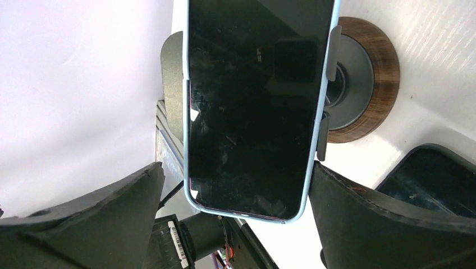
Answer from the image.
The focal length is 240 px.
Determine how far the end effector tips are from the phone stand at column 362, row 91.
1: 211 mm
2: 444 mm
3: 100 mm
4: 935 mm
3
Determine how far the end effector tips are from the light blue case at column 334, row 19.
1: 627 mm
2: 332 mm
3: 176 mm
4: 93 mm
4
